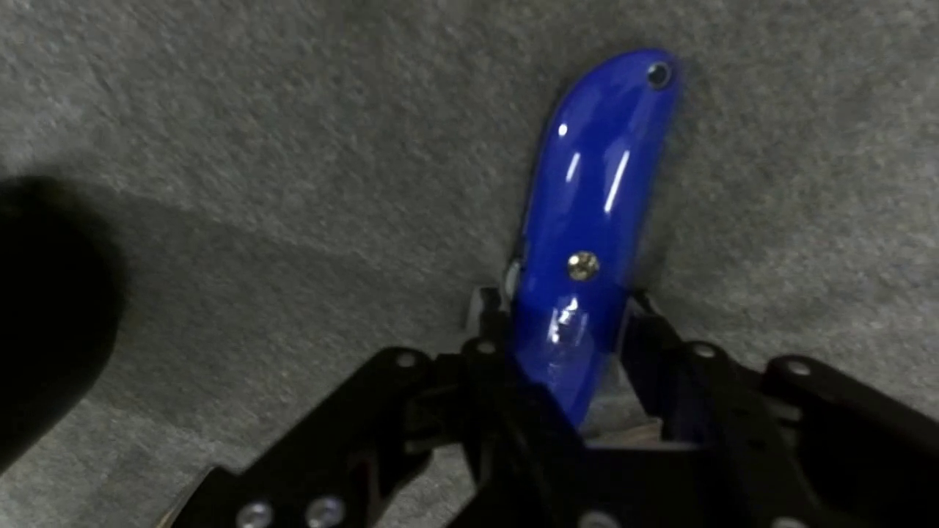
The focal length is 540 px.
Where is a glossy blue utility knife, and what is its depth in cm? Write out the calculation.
Position in the image: (568, 277)
Endpoints: (527, 214), (636, 241)
Span in the image = sqrt((636 - 527)^2 + (241 - 214)^2) = 112 px
Physical span ≈ 3.2 cm
Depth = focal length * physical span / span in the image = 540 * 3.2 / 112 = 15.4 cm
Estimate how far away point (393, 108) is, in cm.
15.0
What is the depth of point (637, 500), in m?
0.082
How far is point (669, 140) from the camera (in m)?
0.152
